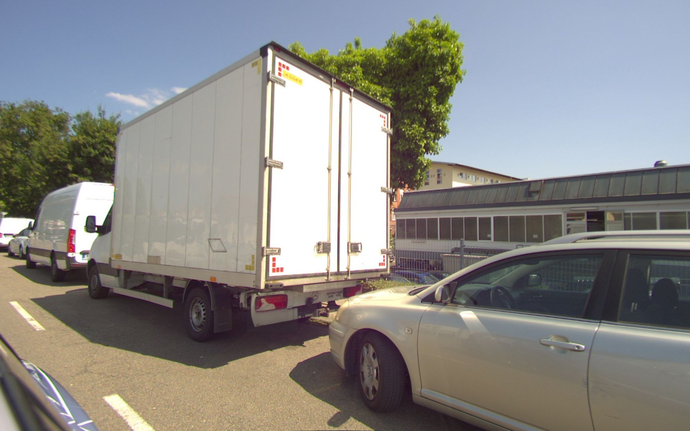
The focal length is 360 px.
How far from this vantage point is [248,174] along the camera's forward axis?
380 cm

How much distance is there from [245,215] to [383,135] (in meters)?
2.50

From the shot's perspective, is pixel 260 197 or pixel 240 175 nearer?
pixel 260 197

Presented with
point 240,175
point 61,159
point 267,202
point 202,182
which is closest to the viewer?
point 267,202

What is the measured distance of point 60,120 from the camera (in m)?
37.2

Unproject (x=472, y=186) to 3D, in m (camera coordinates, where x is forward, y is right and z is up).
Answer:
(31.30, 11.58, 2.31)

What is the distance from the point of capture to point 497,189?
2945 centimetres

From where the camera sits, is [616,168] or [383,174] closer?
[383,174]

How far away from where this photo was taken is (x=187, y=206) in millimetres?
4637

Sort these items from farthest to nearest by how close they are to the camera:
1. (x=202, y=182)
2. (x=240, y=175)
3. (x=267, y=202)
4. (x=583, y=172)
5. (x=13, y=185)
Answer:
(x=13, y=185), (x=583, y=172), (x=202, y=182), (x=240, y=175), (x=267, y=202)

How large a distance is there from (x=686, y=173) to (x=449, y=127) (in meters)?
22.0

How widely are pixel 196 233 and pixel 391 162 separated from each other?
9.54 ft

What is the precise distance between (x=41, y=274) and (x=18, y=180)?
33908 millimetres

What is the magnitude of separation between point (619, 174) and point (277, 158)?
27.6 meters

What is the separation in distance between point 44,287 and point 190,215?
5907 mm

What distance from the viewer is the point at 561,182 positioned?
26051 mm

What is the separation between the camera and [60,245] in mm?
9305

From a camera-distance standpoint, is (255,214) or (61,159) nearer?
(255,214)

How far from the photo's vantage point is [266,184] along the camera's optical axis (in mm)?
3611

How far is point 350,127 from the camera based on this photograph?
4670 millimetres

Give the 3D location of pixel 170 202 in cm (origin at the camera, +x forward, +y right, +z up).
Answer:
(492, -232, 15)

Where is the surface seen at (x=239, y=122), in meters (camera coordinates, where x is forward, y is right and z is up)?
(3.94, -1.10, 0.98)

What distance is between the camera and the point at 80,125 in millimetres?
23064
